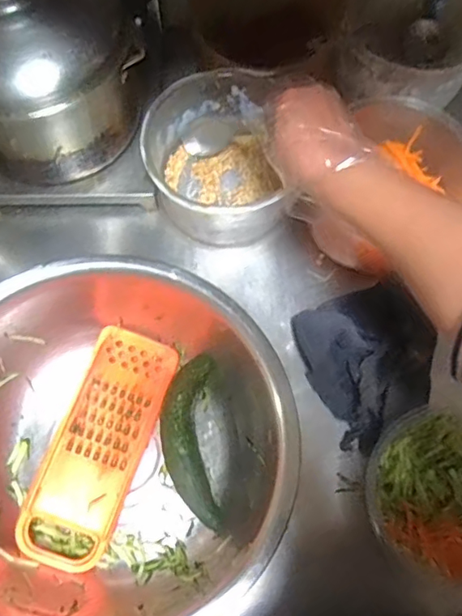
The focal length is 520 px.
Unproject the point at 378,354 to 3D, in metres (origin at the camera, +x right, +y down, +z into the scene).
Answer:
(0.152, 0.049, 0.545)

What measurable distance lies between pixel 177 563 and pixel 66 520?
0.114 metres

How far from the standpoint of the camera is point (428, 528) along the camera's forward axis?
458 millimetres

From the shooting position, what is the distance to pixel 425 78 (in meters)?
0.645

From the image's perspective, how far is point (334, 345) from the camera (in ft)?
1.787

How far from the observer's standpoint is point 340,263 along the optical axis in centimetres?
60.4

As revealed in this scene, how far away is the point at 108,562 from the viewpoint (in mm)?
497

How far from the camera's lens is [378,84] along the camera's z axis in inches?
25.53

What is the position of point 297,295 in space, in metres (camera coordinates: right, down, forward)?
(0.075, -0.013, 0.608)

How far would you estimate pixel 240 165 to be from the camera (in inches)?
25.98

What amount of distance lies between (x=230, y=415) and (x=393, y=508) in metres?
0.177

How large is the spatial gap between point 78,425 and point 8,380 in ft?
0.305

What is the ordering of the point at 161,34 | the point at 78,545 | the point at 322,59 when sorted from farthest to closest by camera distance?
the point at 161,34 > the point at 322,59 > the point at 78,545

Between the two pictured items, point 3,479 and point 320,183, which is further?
point 3,479

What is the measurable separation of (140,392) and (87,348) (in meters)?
0.085

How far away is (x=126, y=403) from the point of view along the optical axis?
524mm

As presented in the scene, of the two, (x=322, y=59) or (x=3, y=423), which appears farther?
(x=322, y=59)

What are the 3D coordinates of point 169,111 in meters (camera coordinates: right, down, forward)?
(-0.069, -0.219, 0.603)

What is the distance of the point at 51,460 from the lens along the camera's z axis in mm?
490

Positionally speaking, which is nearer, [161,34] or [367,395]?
[367,395]

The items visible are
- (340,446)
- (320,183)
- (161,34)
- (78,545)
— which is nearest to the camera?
(320,183)

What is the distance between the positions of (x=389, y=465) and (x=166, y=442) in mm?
213

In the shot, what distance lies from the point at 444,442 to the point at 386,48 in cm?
53.0
